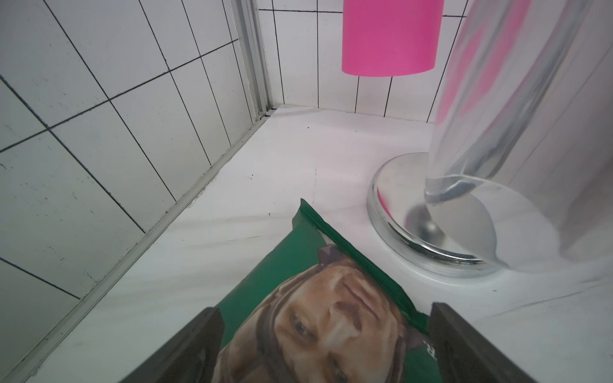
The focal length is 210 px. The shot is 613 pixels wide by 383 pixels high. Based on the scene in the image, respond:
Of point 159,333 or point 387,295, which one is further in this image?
point 159,333

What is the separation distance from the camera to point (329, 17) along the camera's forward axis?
342mm

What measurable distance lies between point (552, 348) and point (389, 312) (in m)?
0.129

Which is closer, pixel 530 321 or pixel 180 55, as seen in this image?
pixel 530 321

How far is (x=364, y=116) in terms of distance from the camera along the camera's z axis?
0.407 m

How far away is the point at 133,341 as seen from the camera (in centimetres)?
16.4

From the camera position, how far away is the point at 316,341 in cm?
10.7

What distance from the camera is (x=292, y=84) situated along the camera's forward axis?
43.2cm

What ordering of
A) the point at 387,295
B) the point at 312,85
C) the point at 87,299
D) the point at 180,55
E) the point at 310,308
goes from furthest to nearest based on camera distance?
1. the point at 312,85
2. the point at 180,55
3. the point at 87,299
4. the point at 387,295
5. the point at 310,308

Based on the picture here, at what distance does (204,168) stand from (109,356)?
0.872ft

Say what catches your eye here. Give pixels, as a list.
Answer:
- clear wine glass (518, 115)

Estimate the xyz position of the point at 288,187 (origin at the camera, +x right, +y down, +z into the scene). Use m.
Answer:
(-0.034, -0.005, 0.274)

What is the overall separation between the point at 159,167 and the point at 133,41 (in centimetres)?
13.8

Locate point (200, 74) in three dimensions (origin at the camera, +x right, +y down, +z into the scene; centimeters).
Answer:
(-17.9, -17.1, 33.4)

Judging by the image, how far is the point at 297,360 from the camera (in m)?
0.102

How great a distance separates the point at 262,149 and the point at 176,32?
0.179m

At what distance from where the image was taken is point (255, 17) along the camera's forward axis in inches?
14.62

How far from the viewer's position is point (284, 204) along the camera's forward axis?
0.254m
